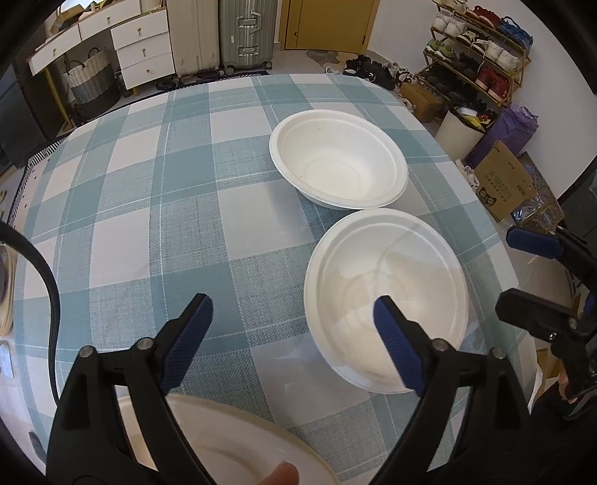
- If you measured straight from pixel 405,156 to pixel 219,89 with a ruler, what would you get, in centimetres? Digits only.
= 36.9
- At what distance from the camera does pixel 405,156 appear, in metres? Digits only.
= 0.340
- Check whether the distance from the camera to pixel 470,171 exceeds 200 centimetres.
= no
